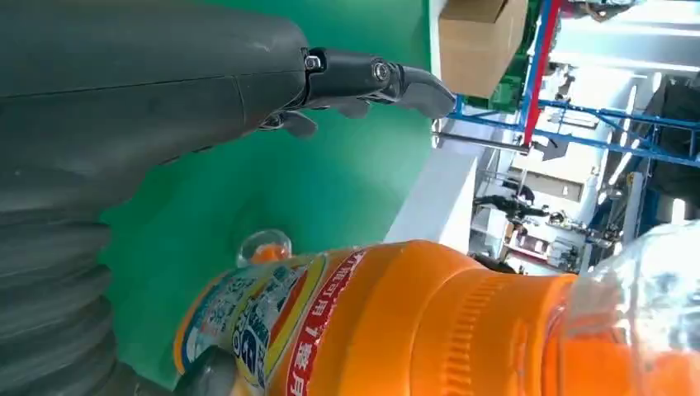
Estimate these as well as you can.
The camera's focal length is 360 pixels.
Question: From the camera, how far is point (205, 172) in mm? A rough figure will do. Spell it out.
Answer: three hundred forty-one millimetres

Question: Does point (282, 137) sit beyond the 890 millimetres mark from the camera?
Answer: no

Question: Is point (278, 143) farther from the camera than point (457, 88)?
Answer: no

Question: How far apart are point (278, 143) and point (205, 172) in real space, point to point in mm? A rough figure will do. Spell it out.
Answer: one hundred thirteen millimetres

